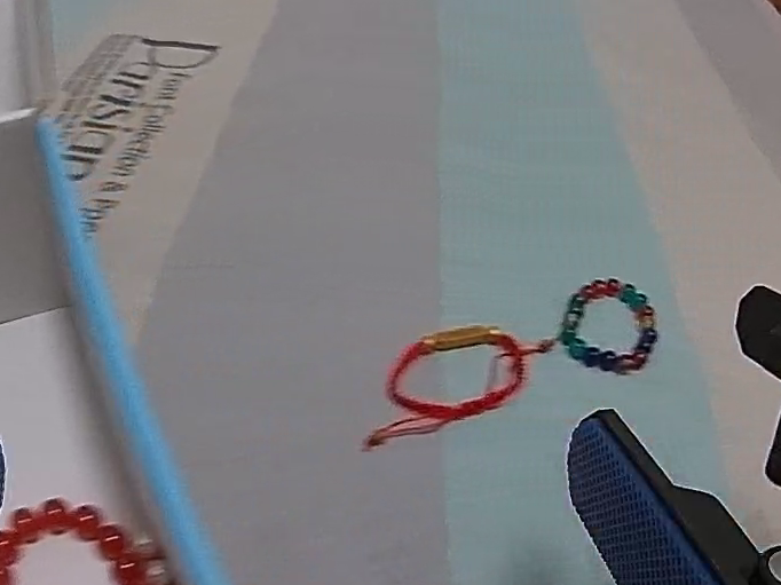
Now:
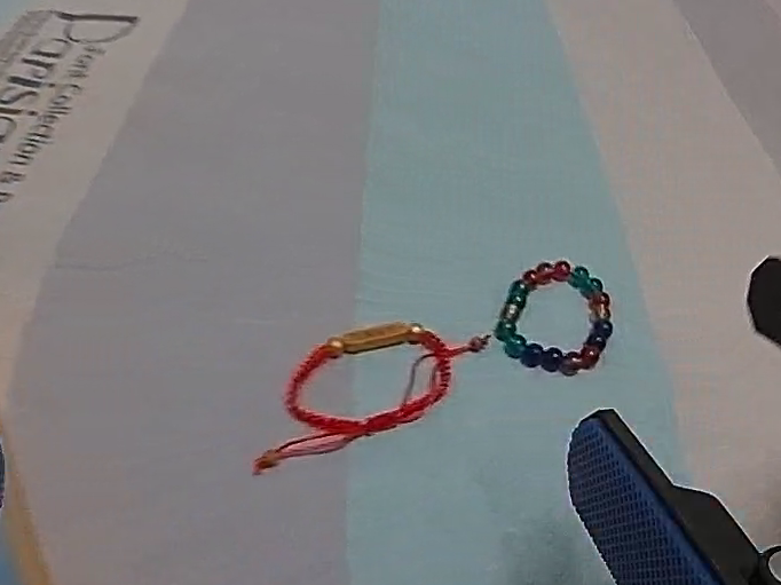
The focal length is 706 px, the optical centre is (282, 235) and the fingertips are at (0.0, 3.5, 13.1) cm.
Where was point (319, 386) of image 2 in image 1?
[415, 377]
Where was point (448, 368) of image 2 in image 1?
[521, 365]
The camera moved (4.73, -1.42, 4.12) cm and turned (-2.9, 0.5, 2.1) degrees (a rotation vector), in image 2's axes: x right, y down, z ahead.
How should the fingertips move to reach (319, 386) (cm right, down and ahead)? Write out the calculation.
Match in image 1: (415, 377)
Lens distortion: small
Corrected for the turn = (415, 377) rotated by (2.9, -0.5, -2.1) degrees = (412, 335)
Disparity in x = 412 - 319 = 93 px
Pixels from centre = 412 - 282 = 130 px
Depth = (focal length * move right - pixels from centre * move ahead) / disparity = (706 * 4.73 - 130 * 4.12) / 93 = (3339.38 - 535.6) / 93 = 2803.78 / 93 = 30.1 cm
Right of the camera = (x - centre x) * depth / focal length = (319 - 282) * 30.1 / 706 = 1.6 cm
Down from the camera = (y - centre y) * depth / focal length = (386 - 235) * 30.1 / 706 = 6.4 cm
From the fingertips = (right, down, depth) - fingertips = (1.6, 6.4, 30.1) - (0.0, 3.5, 13.1) = (1.6, 2.9, 17.0) cm
If I closed now, would that point be between the fingertips? no
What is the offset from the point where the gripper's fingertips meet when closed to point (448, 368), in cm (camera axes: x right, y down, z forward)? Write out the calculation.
Match in image 1: (521, 365)
Lens distortion: too large to triangulate
Depth: about 29.6 cm
Right of the camera: about 7.2 cm
Down from the camera: about 5.8 cm
From the fingertips = (right, down, depth) - fingertips = (7.2, 5.8, 29.6) - (0.0, 3.5, 13.1) = (7.2, 2.3, 16.5) cm
If I closed now, would that point be between the fingertips? no
